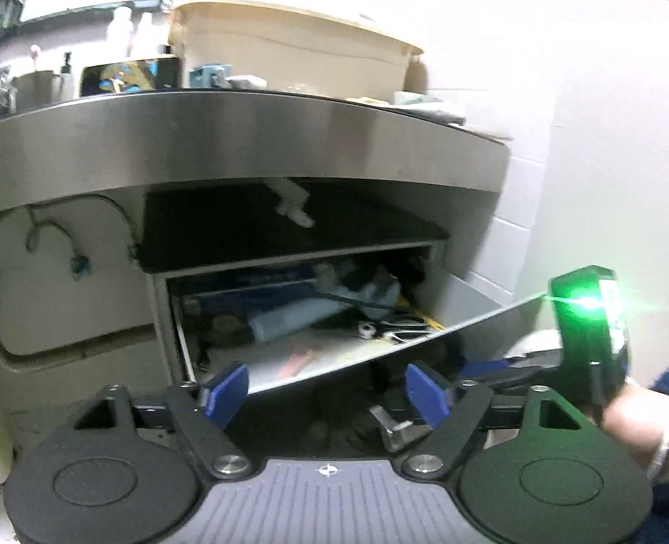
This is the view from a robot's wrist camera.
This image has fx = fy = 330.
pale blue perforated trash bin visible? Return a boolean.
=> false
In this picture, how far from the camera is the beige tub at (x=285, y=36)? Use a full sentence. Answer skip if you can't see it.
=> The depth at the beige tub at (x=285, y=36) is 396 millimeters.
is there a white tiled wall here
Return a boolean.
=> true
